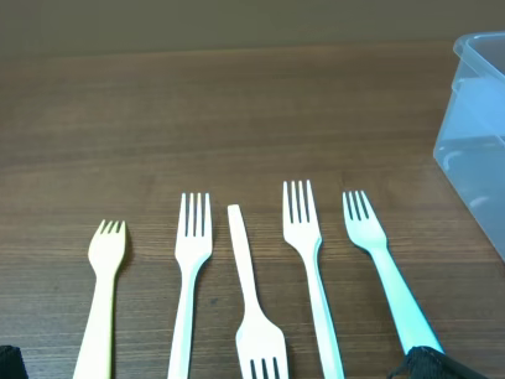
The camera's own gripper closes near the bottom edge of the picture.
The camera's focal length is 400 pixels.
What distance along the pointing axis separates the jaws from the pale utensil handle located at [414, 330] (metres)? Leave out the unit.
0.113

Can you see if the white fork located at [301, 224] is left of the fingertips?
no

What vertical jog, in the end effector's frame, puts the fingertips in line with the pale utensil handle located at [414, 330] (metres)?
down: 0.087

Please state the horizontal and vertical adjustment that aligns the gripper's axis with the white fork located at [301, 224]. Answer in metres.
right: 0.063, down: 0.062

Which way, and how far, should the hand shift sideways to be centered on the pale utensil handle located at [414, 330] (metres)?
right: 0.116

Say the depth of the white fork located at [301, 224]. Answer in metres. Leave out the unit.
0.305

